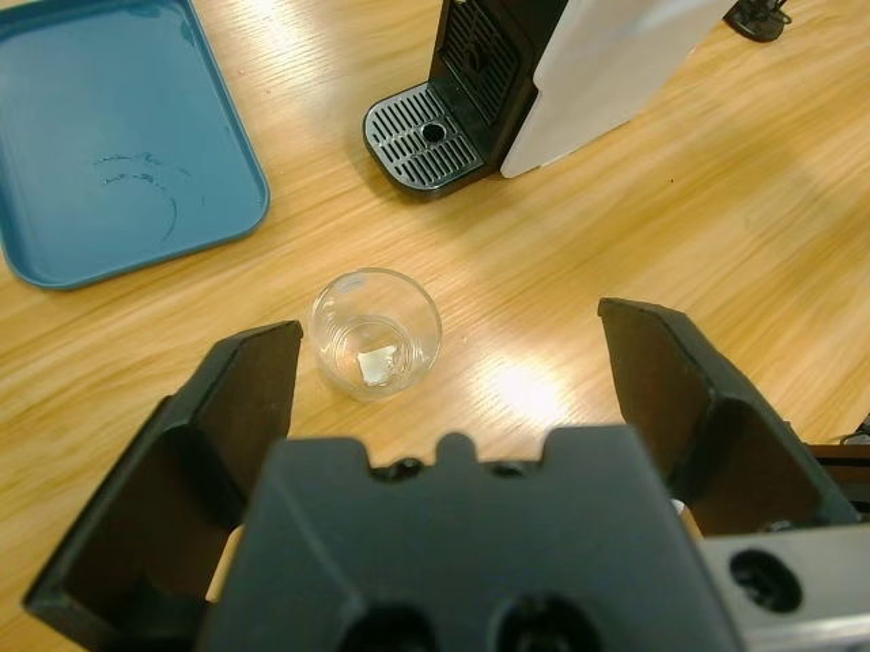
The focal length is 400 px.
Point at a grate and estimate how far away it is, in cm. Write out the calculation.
Position in the image: (415, 139)
Edges: (387, 99), (448, 183)
Size in the image = √((448 - 387)² + (183 - 99)²) = 104 px
True size ≈ 8.2 cm
Distance from the camera = focal length · true size / size in the image = 400 · 8.2 / 104 = 31.5 cm
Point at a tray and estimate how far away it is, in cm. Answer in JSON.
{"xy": [131, 170], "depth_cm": 28.6}
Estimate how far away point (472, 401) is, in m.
0.31
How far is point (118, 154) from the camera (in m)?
0.29
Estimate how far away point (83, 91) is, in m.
0.29
